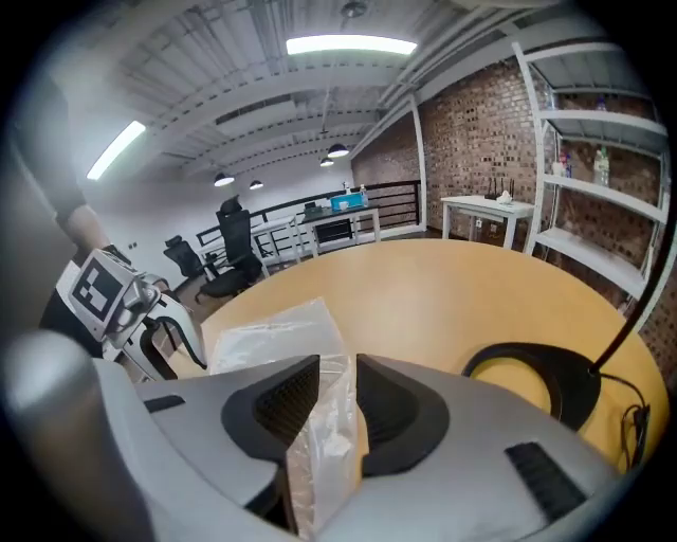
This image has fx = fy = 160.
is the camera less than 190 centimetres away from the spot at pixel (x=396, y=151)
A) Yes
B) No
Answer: B
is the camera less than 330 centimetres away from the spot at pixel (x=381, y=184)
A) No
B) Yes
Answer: B
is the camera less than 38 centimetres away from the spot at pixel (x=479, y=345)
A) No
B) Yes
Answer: B
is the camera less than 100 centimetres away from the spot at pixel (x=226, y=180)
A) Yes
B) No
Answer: B
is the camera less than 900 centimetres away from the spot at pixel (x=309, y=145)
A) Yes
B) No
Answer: A
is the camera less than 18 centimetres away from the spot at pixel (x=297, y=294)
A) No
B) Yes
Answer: A
